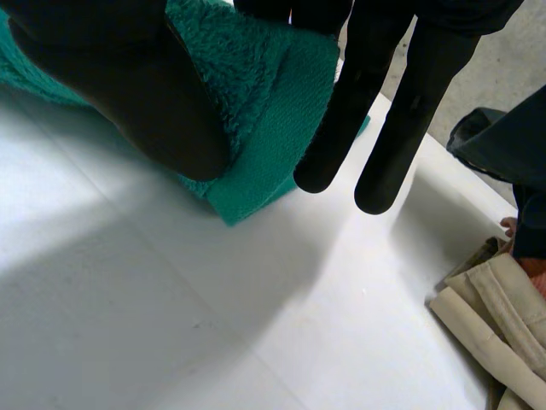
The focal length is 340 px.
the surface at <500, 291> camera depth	18.5 cm
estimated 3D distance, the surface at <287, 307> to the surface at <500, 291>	12.6 cm
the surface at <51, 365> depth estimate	9.8 cm
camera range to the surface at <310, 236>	18.5 cm
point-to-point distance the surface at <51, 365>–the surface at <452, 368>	18.5 cm
